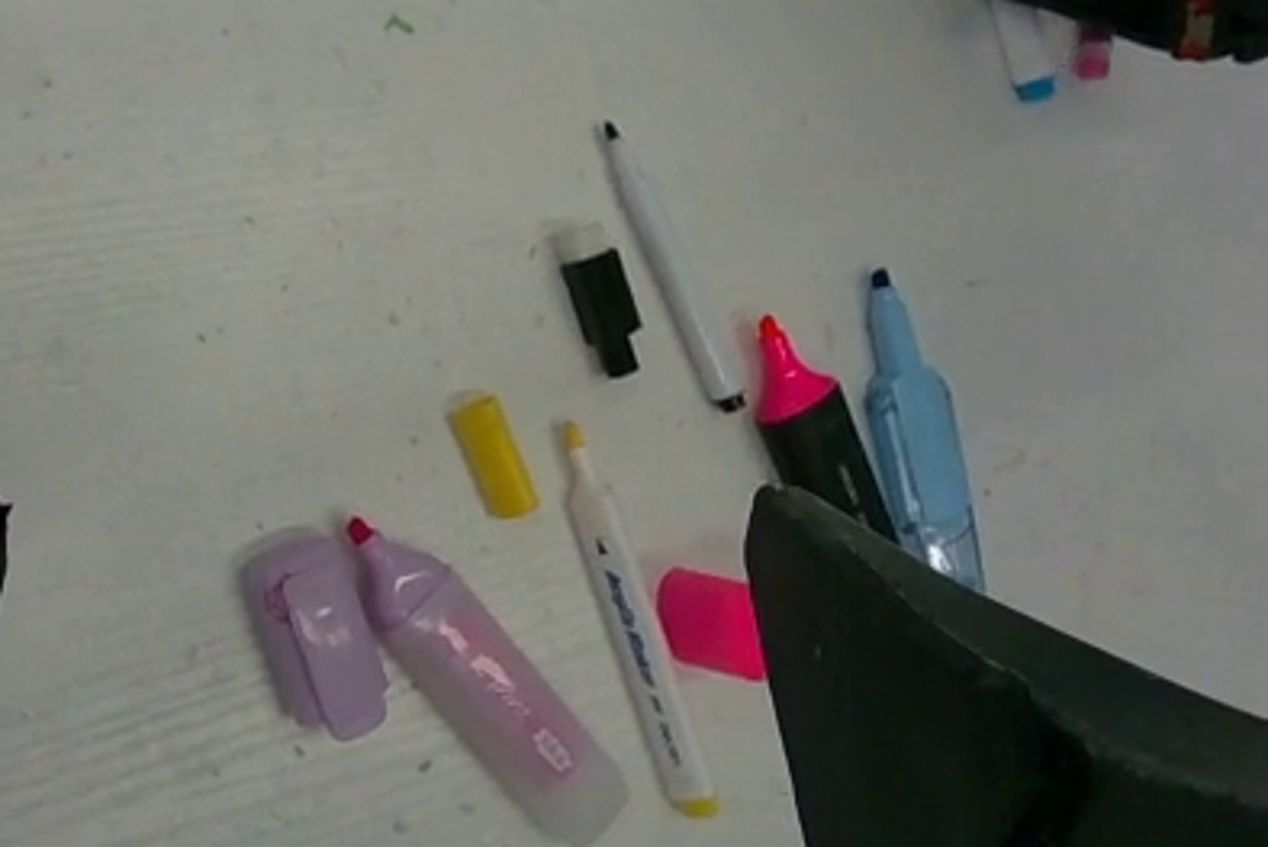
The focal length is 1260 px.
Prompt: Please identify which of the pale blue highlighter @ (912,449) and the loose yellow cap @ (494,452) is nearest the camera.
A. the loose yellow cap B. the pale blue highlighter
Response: A

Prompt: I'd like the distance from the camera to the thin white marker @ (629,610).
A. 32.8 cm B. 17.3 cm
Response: A

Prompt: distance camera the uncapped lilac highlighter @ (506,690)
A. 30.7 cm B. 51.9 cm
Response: A

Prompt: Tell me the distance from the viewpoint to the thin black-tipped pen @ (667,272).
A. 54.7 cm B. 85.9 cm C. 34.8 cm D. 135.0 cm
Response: C

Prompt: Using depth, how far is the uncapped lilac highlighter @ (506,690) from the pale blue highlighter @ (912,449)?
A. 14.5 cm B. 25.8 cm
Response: A

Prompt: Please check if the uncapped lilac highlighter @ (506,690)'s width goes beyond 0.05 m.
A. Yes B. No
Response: B

